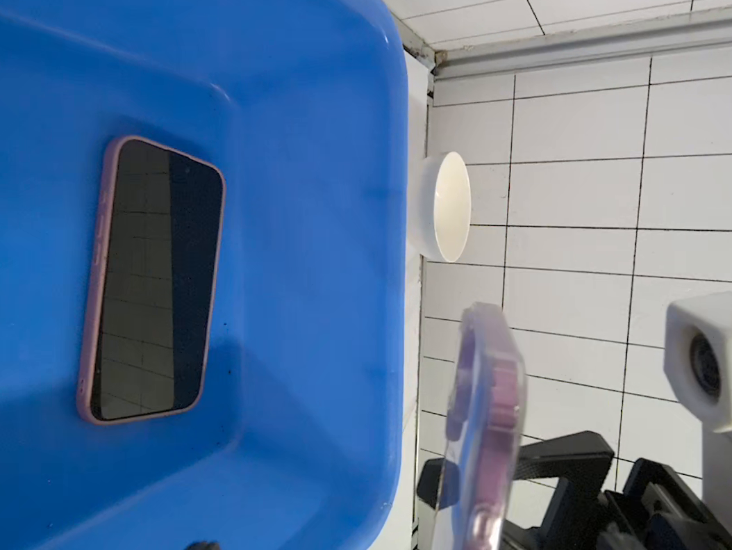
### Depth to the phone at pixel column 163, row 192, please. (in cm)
about 28 cm

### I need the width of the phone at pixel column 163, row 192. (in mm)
about 75 mm

